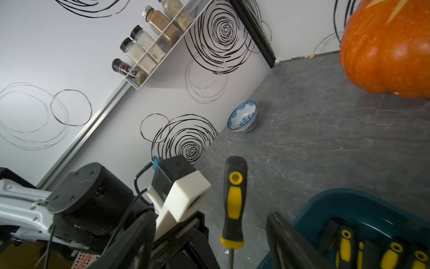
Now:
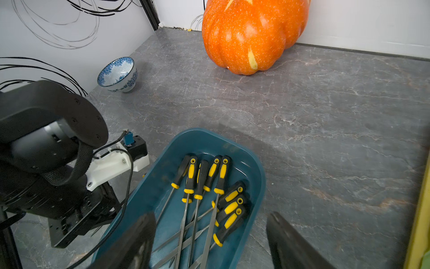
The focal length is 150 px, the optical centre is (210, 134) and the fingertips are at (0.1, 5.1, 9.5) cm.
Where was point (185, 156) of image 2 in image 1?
[330, 221]
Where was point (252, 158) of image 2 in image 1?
out of view
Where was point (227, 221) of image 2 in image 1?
out of view
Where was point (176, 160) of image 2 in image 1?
[316, 224]
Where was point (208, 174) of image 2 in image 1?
[381, 266]
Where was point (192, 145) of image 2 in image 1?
[340, 208]
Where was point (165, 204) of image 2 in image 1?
out of view
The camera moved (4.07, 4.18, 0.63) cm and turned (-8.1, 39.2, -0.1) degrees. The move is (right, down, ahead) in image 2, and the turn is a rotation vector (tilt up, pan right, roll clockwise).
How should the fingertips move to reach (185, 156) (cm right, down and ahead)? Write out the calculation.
Match in image 1: (330, 221)
Lens distortion: small, but non-square pixels can throw off triangulation
Depth by eye ≈ 28.9 cm
Right of the camera ≈ -4.8 cm
Down from the camera ≈ 4.0 cm
Offset = (right, down, depth) - fingertips = (-4.8, 4.0, 28.9) - (0.1, 5.1, 9.5) = (-4.9, -1.1, 19.4) cm
Between the fingers? no
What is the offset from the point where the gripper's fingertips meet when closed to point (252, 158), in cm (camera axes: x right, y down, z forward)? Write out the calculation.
Match in image 1: out of view, so can't triangulate
Depth by eye ≈ 21.4 cm
Right of the camera = (x - centre x) × depth / focal length = (252 - 210) × 21.4 / 150 = 6.0 cm
Down from the camera = (y - centre y) × depth / focal length = (158 - 134) × 21.4 / 150 = 3.4 cm
Offset = (right, down, depth) - fingertips = (6.0, 3.4, 21.4) - (0.1, 5.1, 9.5) = (5.9, -1.7, 11.9) cm
Between the fingers? no
